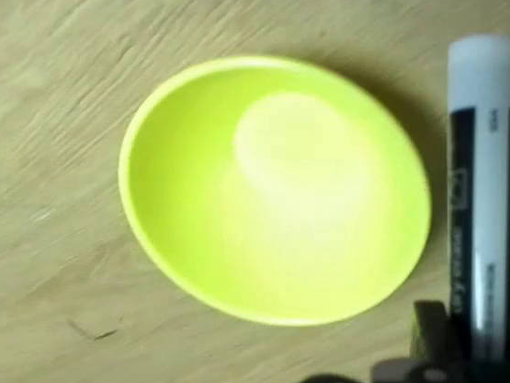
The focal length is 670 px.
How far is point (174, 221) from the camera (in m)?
0.422
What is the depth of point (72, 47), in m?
0.400
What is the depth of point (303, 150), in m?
0.423
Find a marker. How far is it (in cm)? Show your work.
Pixel: (485, 57)
Endpoints: (486, 34), (486, 360)
Apparent span = 360 - 34 = 326 px
Actual span ~ 7.2 cm
Depth = focal length * actual span / apparent span = 670 * 7.2 / 326 = 14.8 cm
